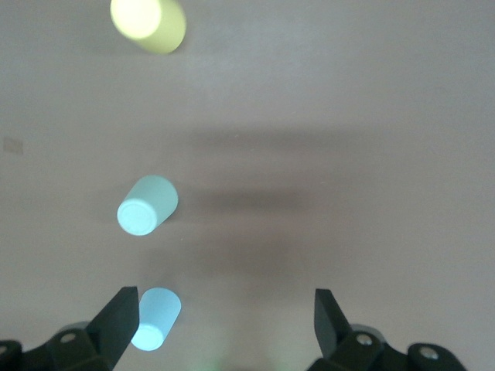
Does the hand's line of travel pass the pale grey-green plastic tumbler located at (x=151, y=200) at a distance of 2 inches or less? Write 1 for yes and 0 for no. 0
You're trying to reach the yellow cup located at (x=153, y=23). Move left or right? left
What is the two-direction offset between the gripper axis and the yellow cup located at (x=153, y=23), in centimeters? 9.6 centimeters left, 22.3 centimeters up
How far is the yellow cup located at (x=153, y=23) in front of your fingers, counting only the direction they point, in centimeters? 20.0 centimeters
